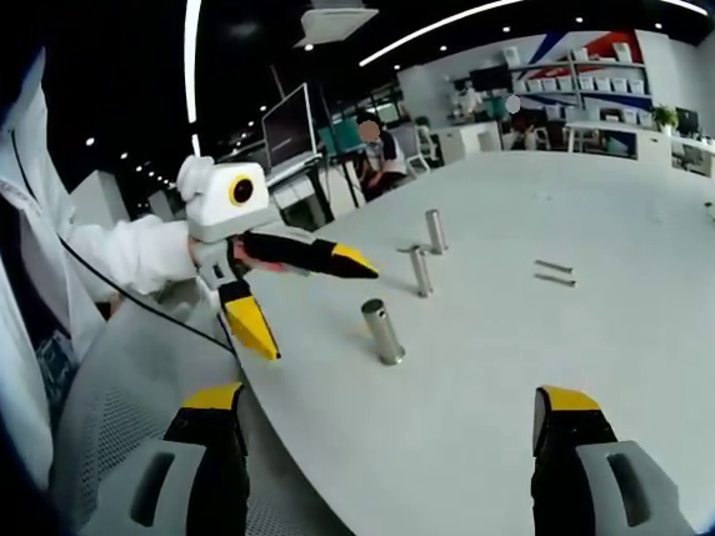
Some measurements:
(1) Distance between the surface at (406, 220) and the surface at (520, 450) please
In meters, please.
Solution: I'd say 0.475 meters.
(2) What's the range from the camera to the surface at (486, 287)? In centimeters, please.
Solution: It's 27.7 centimeters away.
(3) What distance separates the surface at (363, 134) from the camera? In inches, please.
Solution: The camera is 81.0 inches from the surface at (363, 134).
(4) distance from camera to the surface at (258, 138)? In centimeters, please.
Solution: I'd say 455.0 centimeters.
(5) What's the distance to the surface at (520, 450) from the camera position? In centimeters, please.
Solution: Approximately 12.0 centimeters.
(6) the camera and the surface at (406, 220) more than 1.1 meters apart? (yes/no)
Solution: No.
